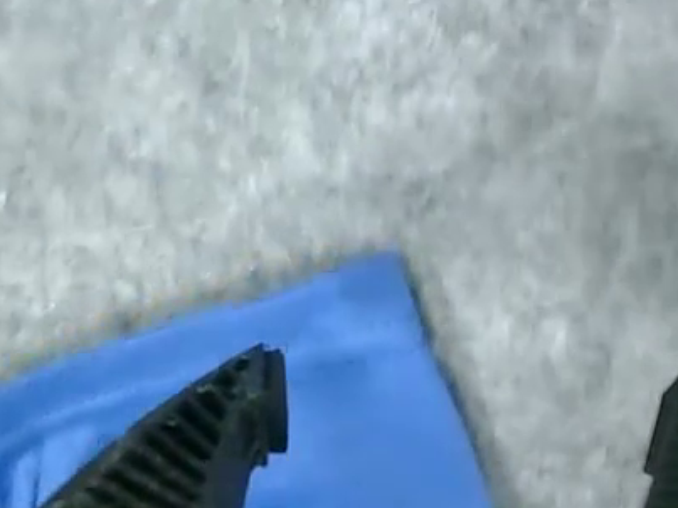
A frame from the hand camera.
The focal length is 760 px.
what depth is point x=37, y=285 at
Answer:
14.8 centimetres
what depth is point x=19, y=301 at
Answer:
14.9 centimetres
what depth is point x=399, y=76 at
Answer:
12.7 centimetres
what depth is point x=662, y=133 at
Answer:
12.9 centimetres
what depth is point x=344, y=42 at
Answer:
12.4 centimetres
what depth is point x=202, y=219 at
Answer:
14.0 centimetres
